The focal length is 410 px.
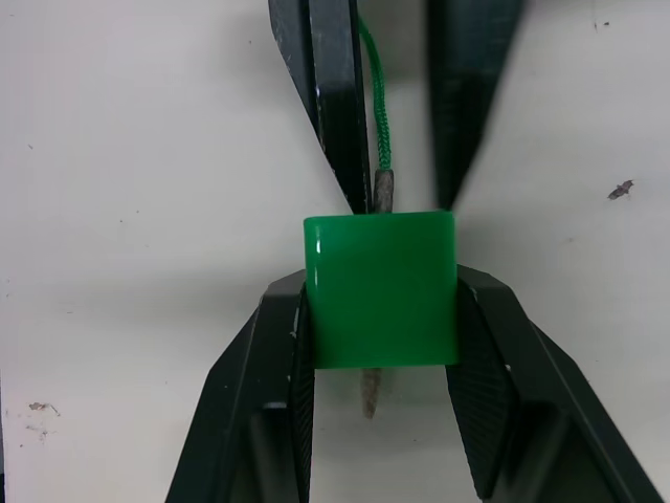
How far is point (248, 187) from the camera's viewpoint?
0.105 meters

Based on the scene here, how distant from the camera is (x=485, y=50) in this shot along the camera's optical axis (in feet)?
0.239

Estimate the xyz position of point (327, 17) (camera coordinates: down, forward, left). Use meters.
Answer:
(-0.041, 0.073, 0.001)

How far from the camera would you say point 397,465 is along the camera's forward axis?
0.075 m

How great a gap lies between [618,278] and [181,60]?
126mm

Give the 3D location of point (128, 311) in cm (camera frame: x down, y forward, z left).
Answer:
(1.6, 10.3, 5.2)

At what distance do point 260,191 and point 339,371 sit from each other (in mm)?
48

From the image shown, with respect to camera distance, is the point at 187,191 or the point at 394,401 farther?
the point at 187,191

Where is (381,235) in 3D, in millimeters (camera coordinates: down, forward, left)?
(-3, 77, -9)

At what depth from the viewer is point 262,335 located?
2.70 inches

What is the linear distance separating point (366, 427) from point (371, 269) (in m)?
0.032

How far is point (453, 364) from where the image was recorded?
7.5 centimetres

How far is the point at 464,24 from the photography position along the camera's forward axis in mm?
72

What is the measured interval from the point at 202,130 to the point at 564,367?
0.097 metres

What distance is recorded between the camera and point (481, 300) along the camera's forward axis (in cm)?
7.4

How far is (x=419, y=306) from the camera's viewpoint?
0.076 meters

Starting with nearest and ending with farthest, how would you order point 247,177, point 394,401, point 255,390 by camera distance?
point 255,390, point 394,401, point 247,177

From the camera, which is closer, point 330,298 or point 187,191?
point 330,298

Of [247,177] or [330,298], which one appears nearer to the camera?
[330,298]

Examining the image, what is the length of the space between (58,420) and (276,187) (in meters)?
0.079

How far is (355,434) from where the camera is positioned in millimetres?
82

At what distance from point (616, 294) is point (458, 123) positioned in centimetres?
6.1

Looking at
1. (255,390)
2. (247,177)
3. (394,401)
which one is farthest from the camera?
(247,177)
